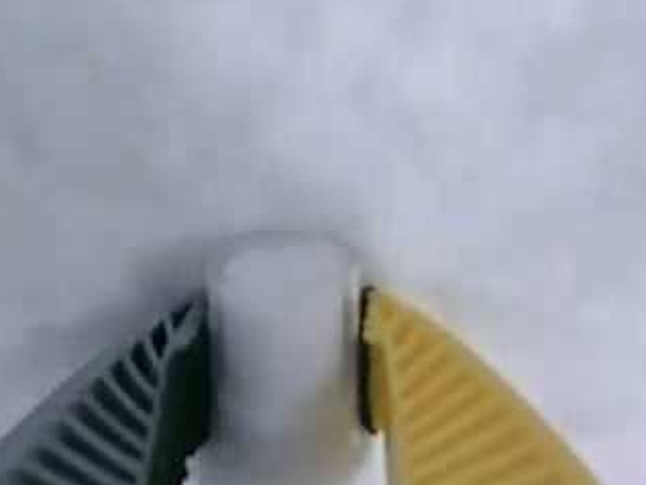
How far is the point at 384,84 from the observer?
12.3cm

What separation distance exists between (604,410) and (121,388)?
0.071 m

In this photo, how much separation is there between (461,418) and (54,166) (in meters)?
0.064

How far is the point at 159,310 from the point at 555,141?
0.060 metres

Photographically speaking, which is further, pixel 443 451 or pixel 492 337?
pixel 492 337

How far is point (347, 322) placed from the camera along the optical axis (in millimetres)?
122

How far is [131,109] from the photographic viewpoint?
0.405ft

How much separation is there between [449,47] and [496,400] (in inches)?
1.83

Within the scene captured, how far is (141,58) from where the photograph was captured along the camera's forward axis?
0.121 m

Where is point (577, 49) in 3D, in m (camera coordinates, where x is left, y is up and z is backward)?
(-0.034, 0.026, -0.122)

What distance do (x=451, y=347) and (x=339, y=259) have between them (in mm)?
20

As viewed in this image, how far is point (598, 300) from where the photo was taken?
0.132m

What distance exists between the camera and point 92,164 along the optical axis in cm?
12.5

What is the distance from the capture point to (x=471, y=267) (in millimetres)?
131

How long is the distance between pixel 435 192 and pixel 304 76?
2.4cm

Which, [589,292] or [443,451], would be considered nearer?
[443,451]

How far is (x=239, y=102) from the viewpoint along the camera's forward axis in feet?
0.405

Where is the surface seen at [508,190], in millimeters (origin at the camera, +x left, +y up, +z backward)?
(-26, 7, -127)

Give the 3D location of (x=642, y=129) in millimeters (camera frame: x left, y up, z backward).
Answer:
(-44, 15, -125)

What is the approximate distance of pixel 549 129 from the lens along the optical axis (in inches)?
4.92
